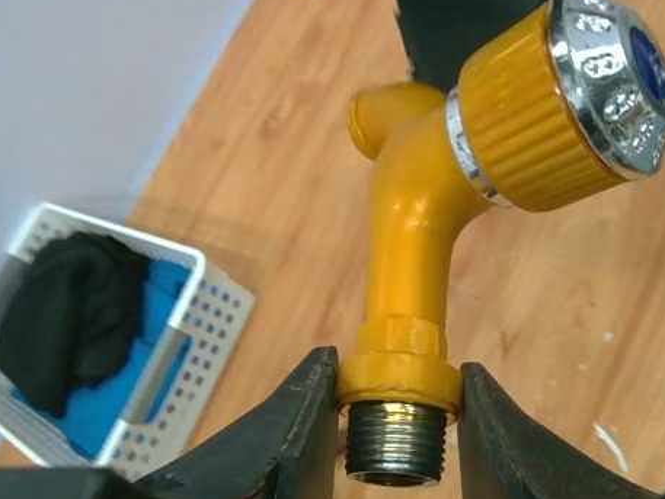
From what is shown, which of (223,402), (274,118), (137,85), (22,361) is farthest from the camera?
(137,85)

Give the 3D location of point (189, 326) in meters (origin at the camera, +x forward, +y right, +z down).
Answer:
(0.527, -0.115, 0.064)

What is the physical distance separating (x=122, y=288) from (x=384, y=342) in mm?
518

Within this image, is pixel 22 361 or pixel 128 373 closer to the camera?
pixel 128 373

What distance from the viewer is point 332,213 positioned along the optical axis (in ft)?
1.921

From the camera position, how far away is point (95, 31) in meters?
0.720

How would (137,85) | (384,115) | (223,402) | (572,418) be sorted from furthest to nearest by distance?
(137,85) > (223,402) > (572,418) > (384,115)

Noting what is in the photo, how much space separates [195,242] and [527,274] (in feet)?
1.198

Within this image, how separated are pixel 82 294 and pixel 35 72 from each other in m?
0.251

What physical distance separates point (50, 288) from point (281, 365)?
0.236 metres

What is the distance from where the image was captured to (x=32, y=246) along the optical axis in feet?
2.328

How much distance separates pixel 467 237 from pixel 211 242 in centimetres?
28.5

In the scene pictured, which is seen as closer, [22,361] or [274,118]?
[22,361]

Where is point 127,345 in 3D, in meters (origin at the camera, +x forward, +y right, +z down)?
(0.588, -0.184, 0.088)

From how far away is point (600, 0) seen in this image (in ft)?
0.378

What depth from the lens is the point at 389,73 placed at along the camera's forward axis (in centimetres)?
62.8

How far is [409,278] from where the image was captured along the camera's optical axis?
131 mm

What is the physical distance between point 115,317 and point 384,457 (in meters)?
0.519

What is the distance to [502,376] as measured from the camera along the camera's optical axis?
1.392 ft

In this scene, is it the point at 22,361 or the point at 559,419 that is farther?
the point at 22,361

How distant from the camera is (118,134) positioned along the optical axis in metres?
0.761

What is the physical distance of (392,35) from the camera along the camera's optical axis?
2.137 ft

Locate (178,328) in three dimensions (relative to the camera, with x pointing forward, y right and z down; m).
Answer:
(0.510, -0.120, 0.063)
